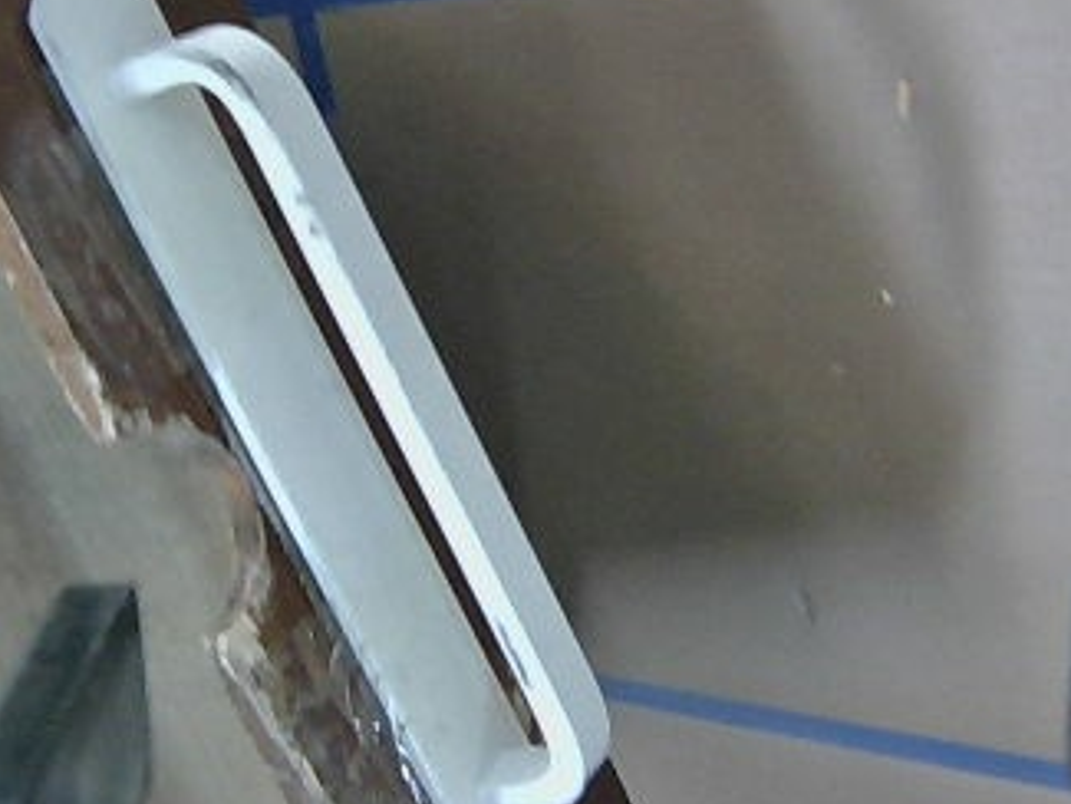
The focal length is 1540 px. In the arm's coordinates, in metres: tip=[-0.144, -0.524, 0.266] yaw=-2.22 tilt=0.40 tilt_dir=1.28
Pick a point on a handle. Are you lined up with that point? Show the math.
Handle: at (133, 80)
Spot straight below the gripper: (923, 83)
Offset right in the picture ≈ -0.119 m
Offset up in the picture ≈ 0.025 m
Picture right, in the arm's axes = (cos(yaw), sin(yaw)) = (cos(-2.22), sin(-2.22)) = (-0.605, -0.797)
Picture up, in the arm's axes = (-sin(yaw), cos(yaw)) = (0.797, -0.605)
Move = offset right · picture right + offset up · picture up = -0.119 · (-0.605, -0.797) + 0.025 · (0.797, -0.605) = (0.092, 0.080) m
Goal = tip + move = (-0.144, -0.524) + (0.092, 0.080) = (-0.052, -0.444) m
Distance to move = √(0.092² + 0.080²) = 0.122 m
Lined up (within 0.02 m)? 0.122 ≥ 0.02, so no
